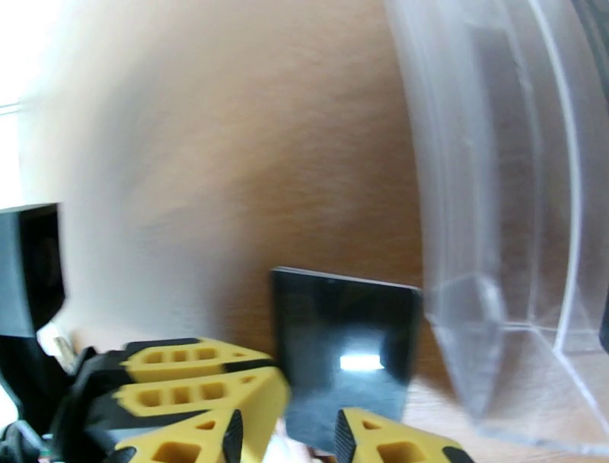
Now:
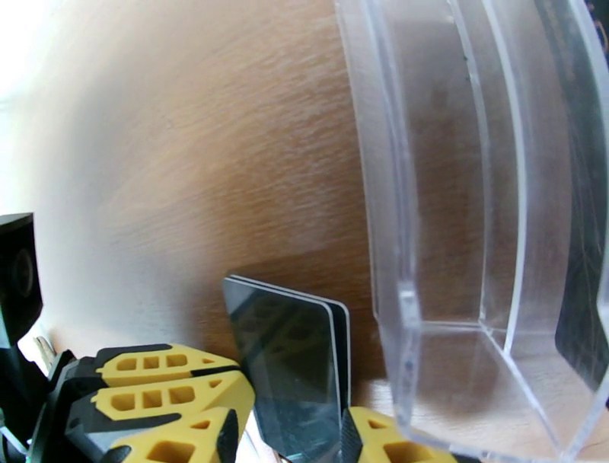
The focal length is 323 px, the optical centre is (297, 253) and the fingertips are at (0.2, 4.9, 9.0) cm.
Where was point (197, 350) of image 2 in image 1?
[228, 344]
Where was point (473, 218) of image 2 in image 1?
[525, 219]
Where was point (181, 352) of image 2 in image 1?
[211, 345]
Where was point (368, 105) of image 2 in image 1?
[425, 106]
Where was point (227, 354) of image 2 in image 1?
[262, 348]
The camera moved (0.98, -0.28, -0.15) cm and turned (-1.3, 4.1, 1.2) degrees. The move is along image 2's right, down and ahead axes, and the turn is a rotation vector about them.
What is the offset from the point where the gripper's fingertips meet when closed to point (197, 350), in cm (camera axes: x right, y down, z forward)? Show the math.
In image 1: (228, 344)
Lens distortion: too large to triangulate
Depth ≈ 13.2 cm
Right of the camera ≈ -4.4 cm
Down from the camera ≈ 4.3 cm
Offset = (right, down, depth) - fingertips = (-4.4, 4.3, 13.2) - (0.2, 4.9, 9.0) = (-4.6, -0.6, 4.2) cm
Between the fingers? no
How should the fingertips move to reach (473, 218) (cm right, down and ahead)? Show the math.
In image 1: (525, 219)
Lens distortion: too large to triangulate
Depth ≈ 7.0 cm
Right of the camera ≈ 4.4 cm
Down from the camera ≈ -0.9 cm
Offset = (right, down, depth) - fingertips = (4.4, -0.9, 7.0) - (0.2, 4.9, 9.0) = (4.2, -5.8, -2.0) cm
Between the fingers? no
